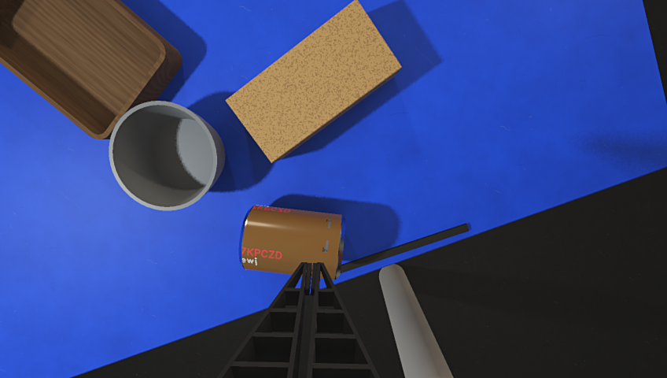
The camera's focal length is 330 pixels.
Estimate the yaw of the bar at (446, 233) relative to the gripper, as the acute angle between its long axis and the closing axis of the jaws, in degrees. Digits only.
21

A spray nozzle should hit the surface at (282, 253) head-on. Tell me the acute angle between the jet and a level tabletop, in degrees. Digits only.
86

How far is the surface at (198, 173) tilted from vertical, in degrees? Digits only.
90

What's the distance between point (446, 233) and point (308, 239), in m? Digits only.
0.177

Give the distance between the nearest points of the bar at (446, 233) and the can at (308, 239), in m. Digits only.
0.013

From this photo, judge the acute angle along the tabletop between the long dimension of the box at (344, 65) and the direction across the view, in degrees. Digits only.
36

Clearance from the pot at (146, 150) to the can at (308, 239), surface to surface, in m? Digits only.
0.047

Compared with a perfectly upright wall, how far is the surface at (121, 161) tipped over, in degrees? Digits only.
9

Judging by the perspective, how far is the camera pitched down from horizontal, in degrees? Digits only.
81

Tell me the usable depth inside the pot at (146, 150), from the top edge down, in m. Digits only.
0.054

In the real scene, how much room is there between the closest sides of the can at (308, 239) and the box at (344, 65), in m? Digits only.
0.052

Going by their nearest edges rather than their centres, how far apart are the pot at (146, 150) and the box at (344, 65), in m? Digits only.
0.031

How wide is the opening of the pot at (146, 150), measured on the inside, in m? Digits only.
0.107

